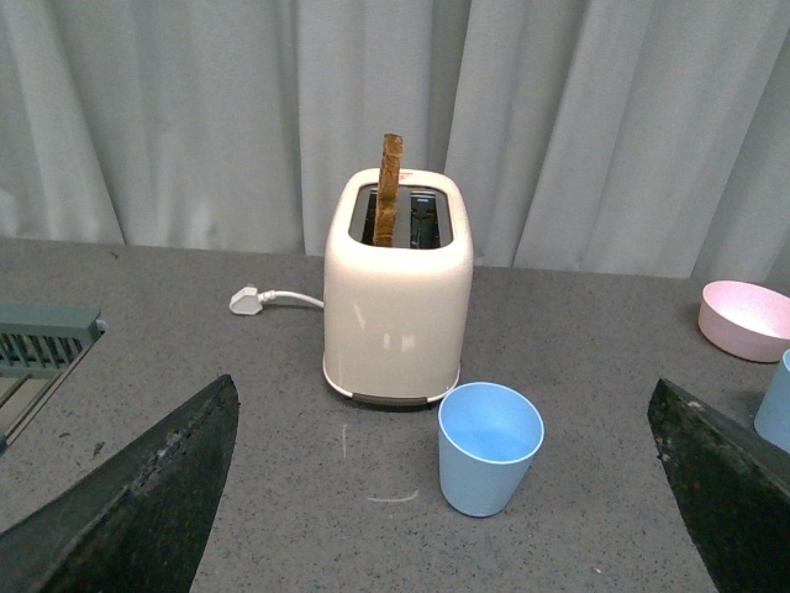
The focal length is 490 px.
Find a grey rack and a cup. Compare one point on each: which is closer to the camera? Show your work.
Grey rack: pixel (38, 346), depth: about 57.6 cm
Cup: pixel (489, 447), depth: about 41.3 cm
Depths: 41.3 < 57.6
Closer to the camera: cup
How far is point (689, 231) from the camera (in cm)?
68.5
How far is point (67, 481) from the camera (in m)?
0.394
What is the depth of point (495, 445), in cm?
40.9
